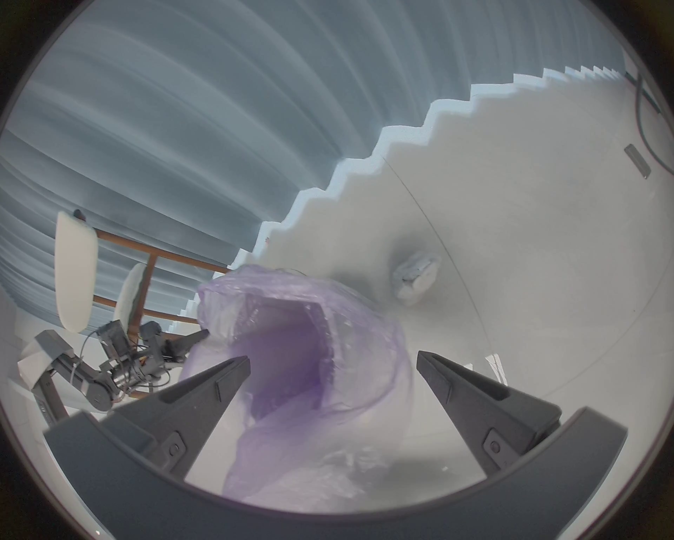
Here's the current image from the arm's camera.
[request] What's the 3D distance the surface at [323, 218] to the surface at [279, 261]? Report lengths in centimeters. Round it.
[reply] 23 centimeters
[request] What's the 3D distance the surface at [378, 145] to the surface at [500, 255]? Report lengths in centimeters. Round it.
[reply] 49 centimeters
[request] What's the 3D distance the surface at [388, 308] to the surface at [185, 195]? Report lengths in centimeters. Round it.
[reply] 76 centimeters
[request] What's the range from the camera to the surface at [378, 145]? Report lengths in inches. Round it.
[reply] 21 inches
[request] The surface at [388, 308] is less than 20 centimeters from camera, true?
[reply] Nope
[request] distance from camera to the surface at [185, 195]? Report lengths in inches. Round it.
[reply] 20 inches
